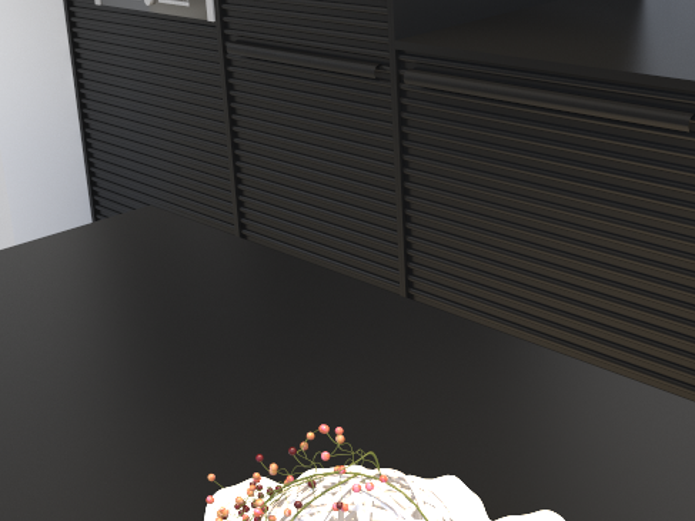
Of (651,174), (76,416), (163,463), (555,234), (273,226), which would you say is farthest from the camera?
(273,226)

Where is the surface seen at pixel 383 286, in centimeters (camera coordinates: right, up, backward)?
(8, -6, -293)

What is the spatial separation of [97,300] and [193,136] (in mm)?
2022

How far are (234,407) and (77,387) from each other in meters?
0.16

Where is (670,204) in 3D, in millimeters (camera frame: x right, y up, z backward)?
(550, 96, -2260)

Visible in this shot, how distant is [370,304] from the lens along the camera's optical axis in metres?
1.33

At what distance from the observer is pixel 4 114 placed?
11.9ft

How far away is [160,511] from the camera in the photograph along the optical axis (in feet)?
3.16

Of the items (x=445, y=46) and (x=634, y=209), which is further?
(x=445, y=46)

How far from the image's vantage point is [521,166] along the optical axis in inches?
98.4

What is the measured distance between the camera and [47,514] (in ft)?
3.17

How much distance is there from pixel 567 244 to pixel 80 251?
119 centimetres

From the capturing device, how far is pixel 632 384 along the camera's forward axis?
1.13 meters

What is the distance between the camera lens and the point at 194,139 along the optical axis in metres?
3.35

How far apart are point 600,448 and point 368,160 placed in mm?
1848

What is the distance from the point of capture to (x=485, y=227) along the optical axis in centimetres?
263

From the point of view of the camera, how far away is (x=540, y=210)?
98.4 inches

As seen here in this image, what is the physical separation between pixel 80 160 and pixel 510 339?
2811 mm

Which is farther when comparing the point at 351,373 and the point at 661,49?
the point at 661,49

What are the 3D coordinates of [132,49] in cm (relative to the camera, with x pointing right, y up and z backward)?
(-60, 59, -346)

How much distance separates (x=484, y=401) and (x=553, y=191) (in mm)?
1390

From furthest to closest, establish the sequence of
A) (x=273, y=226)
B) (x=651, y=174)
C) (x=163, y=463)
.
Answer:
(x=273, y=226) → (x=651, y=174) → (x=163, y=463)

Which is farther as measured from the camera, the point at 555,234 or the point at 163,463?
the point at 555,234
